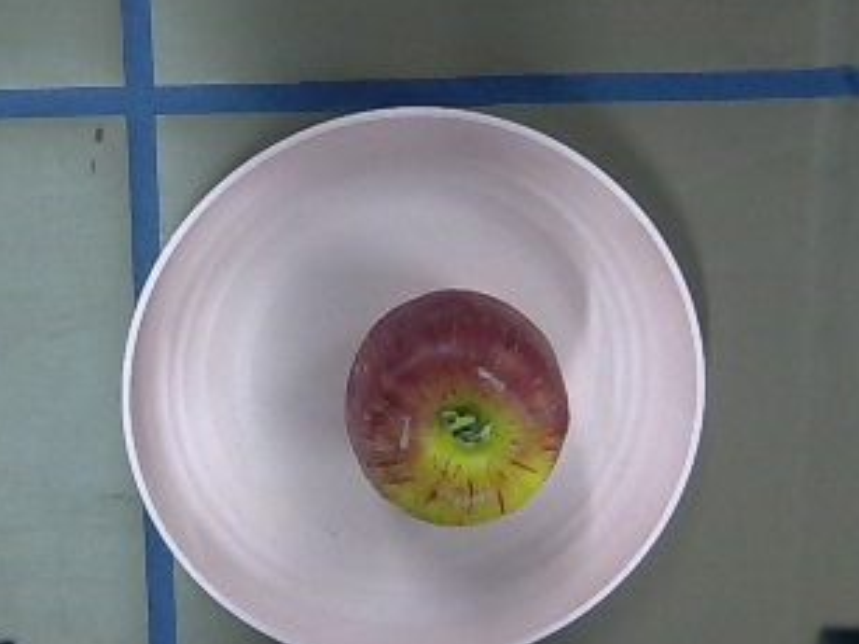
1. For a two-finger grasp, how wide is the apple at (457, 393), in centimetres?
6.9
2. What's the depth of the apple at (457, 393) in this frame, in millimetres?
399
